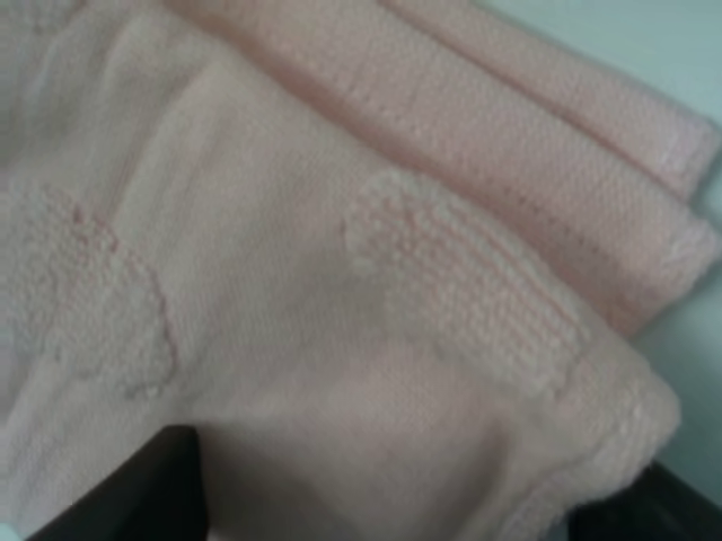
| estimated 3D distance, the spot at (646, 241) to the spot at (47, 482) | 4.4 in |
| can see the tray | no |
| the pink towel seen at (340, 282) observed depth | 4.0 in |
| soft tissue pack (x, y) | not in the image |
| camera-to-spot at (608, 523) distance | 3.7 in |
